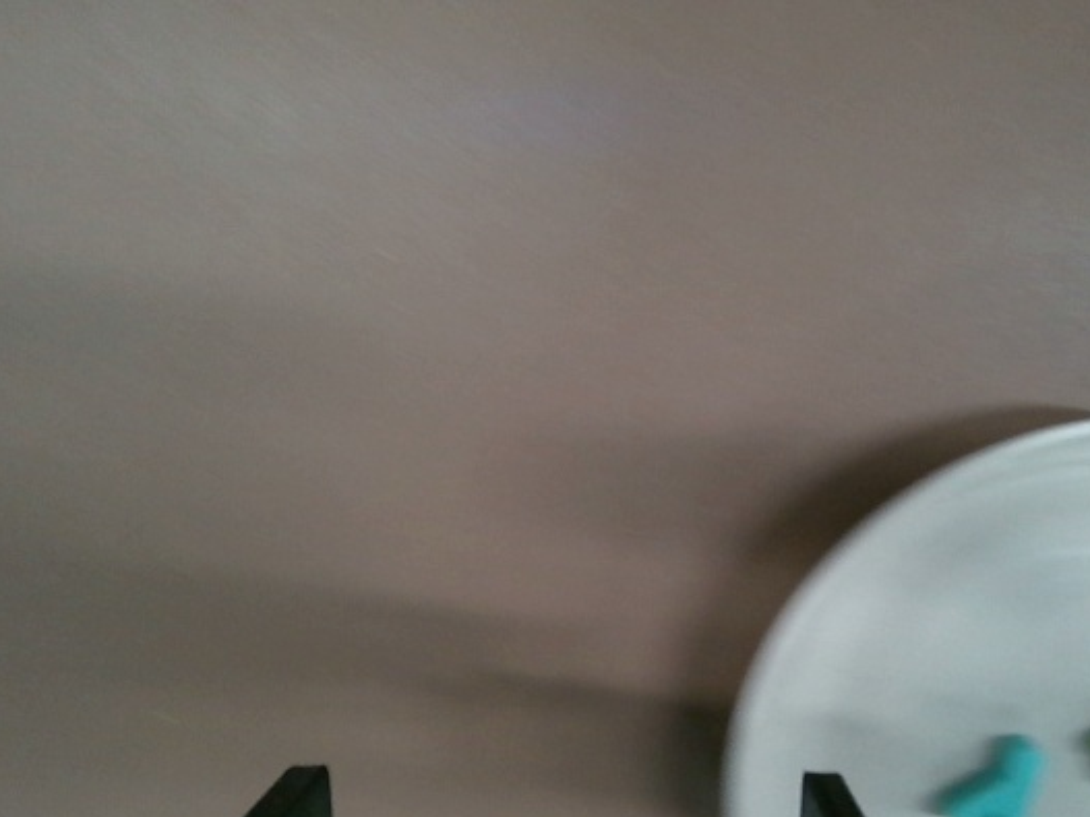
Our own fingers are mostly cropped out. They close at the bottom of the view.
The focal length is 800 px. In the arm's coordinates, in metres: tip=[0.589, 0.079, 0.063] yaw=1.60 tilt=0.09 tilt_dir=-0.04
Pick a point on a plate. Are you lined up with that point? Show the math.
Plate: at (1082, 569)
Going straight down, the gripper lands at: (586, 661)
Offset right in the image ≈ 0.136 m
Offset up in the image ≈ 0.028 m
Image right, in the arm's axes = (cos(yaw), sin(yaw)) = (cos(1.60), sin(1.60)) = (-0.029, 1.000)
Image up, in the arm's axes = (-sin(yaw), cos(yaw)) = (-1.000, -0.029)
Move = offset right · image right + offset up · image up = 0.136 · (-0.029, 1.000) + 0.028 · (-1.000, -0.029) = (-0.032, 0.135) m
Target = tip + move = (0.589, 0.079) + (-0.032, 0.135) = (0.557, 0.214) m
Distance to move = √((-0.032)² + 0.135²) = 0.139 m
Lined up (within 0.02 m)? 0.139 ≥ 0.02, so no
